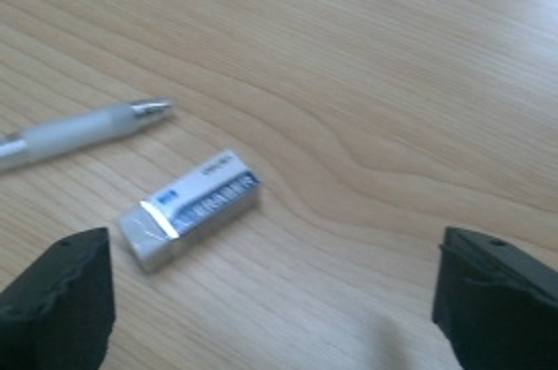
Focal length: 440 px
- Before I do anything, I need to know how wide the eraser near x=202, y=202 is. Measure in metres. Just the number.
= 0.018
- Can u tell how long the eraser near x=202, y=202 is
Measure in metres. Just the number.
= 0.043
